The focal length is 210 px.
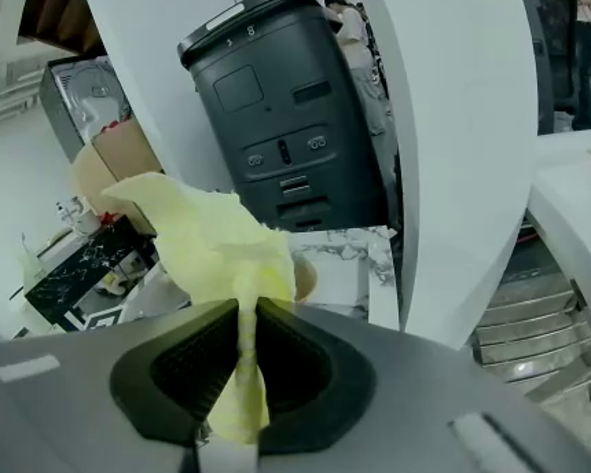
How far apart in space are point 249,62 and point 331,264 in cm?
61.6

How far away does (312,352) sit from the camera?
7.4 cm

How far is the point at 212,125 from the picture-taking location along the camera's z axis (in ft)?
2.216

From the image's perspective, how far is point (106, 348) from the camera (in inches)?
1.84

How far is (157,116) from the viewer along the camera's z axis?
0.597 metres

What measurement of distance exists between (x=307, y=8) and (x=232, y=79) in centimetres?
32.1

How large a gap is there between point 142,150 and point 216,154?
369 millimetres

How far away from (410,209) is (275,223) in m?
0.540

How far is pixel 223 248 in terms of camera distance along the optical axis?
0.109 metres

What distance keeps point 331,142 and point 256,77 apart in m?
0.319

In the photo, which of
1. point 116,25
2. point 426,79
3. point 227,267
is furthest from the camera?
point 116,25

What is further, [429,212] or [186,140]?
[186,140]

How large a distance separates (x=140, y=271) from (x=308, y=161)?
1264 mm

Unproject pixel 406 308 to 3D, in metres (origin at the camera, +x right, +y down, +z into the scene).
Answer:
(0.306, 0.202, 0.560)

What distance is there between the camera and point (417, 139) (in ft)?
0.885

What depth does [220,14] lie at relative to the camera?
0.348 meters

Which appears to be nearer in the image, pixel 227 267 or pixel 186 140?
pixel 227 267

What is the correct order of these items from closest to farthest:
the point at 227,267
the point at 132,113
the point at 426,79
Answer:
the point at 227,267 → the point at 426,79 → the point at 132,113

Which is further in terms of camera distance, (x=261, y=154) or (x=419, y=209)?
(x=261, y=154)

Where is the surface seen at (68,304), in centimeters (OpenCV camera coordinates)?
(-77.5, 29.3, 46.6)

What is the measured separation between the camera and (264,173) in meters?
0.730

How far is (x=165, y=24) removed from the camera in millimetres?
533

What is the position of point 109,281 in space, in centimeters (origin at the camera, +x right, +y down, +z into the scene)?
(-113.5, 33.7, 98.7)
